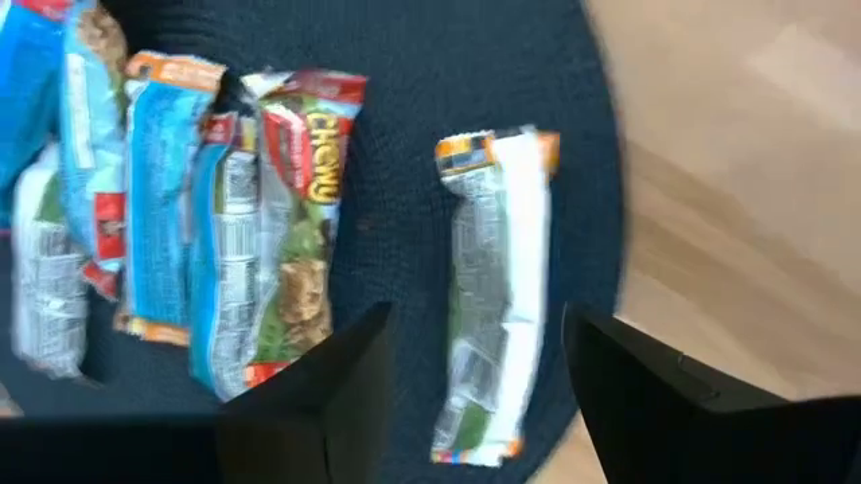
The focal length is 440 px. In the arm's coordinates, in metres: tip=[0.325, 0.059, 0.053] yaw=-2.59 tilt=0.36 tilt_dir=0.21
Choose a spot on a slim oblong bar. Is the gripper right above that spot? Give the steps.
Slim oblong bar: at (491, 296)
Where the gripper would land: (511, 269)
Offset right in the image ≈ -0.007 m
Offset up in the image ≈ -0.011 m
Image right, in the arm's axes = (cos(yaw), sin(yaw)) = (cos(-2.59), sin(-2.59)) = (-0.852, -0.524)
Image up, in the arm's axes = (-sin(yaw), cos(yaw)) = (0.524, -0.852)
Move = offset right × image right + offset up × image up = -0.007 × (-0.852, -0.524) + (-0.011) × (0.524, -0.852) = (0.000, 0.013) m
New position = tip + move = (0.325, 0.059) + (0.000, 0.013) = (0.325, 0.072) m
Length of the move = √(0.000² + 0.013²) = 0.013 m
Lined up (within 0.02 m)? 0.013 < 0.02, so yes
